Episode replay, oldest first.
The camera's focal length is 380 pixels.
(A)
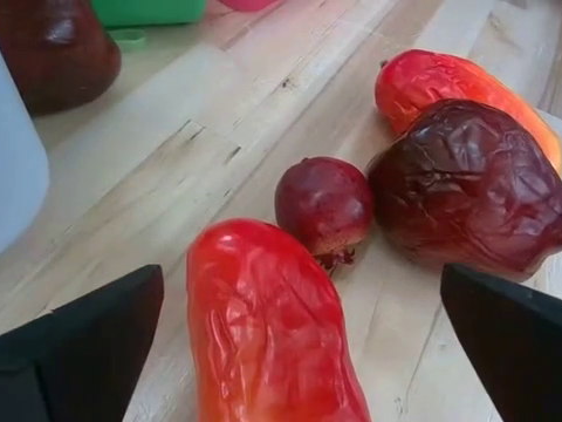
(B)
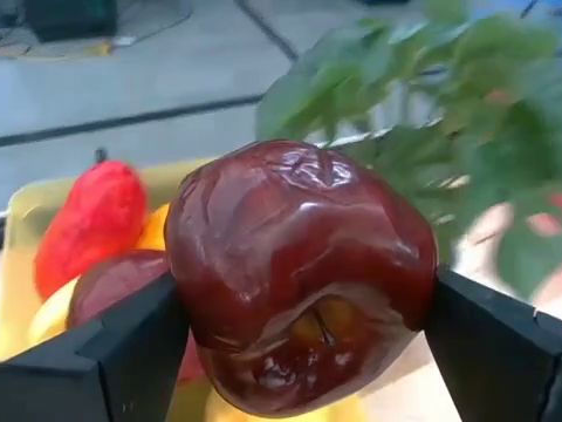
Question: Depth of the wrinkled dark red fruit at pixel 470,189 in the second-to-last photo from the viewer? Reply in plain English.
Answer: It's 0.155 m away.

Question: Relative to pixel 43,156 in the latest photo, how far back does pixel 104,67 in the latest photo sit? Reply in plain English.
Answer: Something like 0.565 m.

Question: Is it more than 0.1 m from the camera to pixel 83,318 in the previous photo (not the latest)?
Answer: Nope

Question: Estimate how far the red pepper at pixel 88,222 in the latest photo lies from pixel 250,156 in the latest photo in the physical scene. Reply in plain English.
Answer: That's roughly 0.213 m.

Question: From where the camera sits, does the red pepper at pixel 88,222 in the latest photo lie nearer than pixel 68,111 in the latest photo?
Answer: Yep

